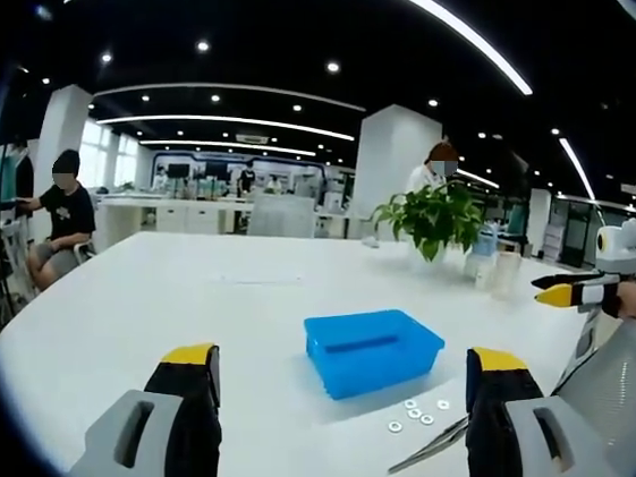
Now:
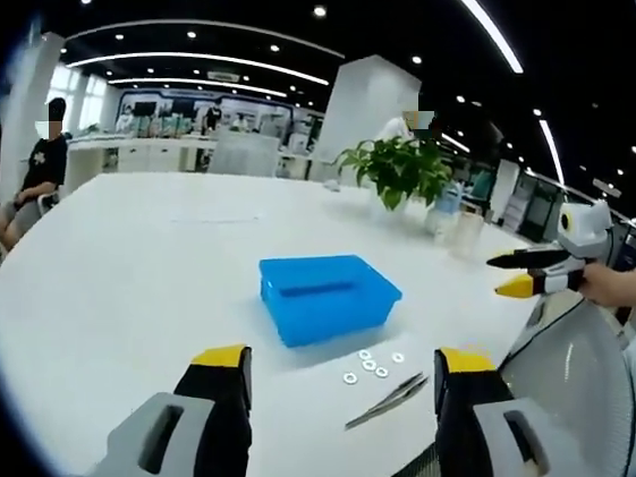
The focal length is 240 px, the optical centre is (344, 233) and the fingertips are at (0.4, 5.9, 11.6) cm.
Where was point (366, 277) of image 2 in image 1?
[410, 329]
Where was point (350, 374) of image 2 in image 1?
[395, 422]
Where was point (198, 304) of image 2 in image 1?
[245, 360]
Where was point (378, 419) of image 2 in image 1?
[421, 464]
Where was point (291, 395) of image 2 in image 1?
[337, 444]
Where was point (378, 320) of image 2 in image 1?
[422, 369]
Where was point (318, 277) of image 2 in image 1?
[361, 332]
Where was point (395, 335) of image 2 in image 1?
[440, 384]
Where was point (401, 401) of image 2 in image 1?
[446, 446]
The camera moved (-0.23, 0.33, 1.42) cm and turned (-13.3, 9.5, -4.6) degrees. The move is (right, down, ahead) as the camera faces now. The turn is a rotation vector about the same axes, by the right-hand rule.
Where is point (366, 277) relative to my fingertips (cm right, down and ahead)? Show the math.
Same point in image 1: (410, 329)
Lens distortion: small
With the camera's turn undone = (410, 329) rotated by (13.3, -9.5, 4.6) degrees = (361, 270)
Disparity in y = 270 - 277 = -7 px, too small to triangulate
Depth ~ 37.4 cm
Right of the camera ~ 3.6 cm
Down from the camera ~ 6.9 cm
Offset = (right, down, depth) - fingertips = (3.6, 6.9, 37.4) - (0.4, 5.9, 11.6) = (3.2, 1.0, 25.8) cm
Would the fingertips close on that exact spot? no
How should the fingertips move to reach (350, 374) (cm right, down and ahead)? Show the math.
Same point in image 1: (395, 422)
Lens distortion: too large to triangulate
Depth ~ 23.1 cm
Right of the camera ~ 0.7 cm
Down from the camera ~ 15.5 cm
Offset = (right, down, depth) - fingertips = (0.7, 15.5, 23.1) - (0.4, 5.9, 11.6) = (0.3, 9.6, 11.5) cm
Would the fingertips close on that exact spot? no
